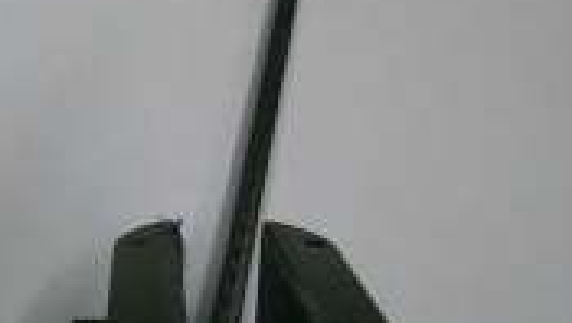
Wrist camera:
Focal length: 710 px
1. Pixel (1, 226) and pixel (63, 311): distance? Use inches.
0.8
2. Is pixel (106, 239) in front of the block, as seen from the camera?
not found
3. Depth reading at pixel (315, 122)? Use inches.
6.1
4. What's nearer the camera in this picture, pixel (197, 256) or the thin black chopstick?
pixel (197, 256)
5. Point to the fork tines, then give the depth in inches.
fork tines not visible
